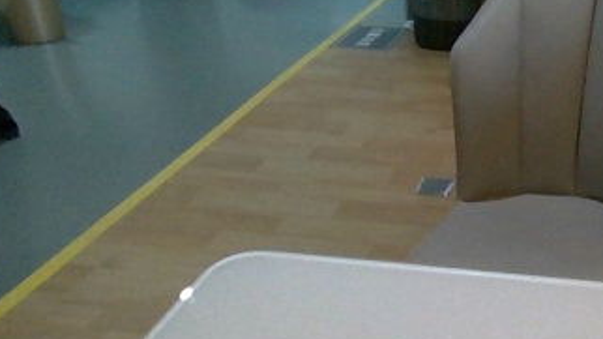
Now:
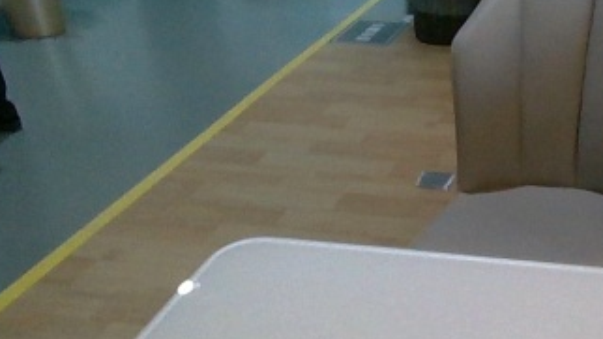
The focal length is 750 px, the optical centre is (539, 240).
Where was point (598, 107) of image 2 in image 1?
[598, 115]
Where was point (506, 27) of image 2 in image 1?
[506, 34]
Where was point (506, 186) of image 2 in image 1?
[506, 194]
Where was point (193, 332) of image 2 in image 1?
out of view
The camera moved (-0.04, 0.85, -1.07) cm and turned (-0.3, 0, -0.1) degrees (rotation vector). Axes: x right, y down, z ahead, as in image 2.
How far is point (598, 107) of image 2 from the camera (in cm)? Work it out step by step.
Same point in image 1: (598, 115)
Lens distortion: small
Without the rotation = (598, 115) rotated by (0.3, 0, 0.1) degrees = (598, 111)
Parallax in y = 111 - 107 = 4 px, too small to triangulate
Depth by eye ≈ 135.2 cm
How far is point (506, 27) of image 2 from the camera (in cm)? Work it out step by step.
Same point in image 1: (506, 34)
Lens distortion: small
Without the rotation = (506, 34) rotated by (0.3, 0, 0.1) degrees = (506, 30)
Parallax in y = 30 - 27 = 3 px, too small to triangulate
Depth by eye ≈ 129.0 cm
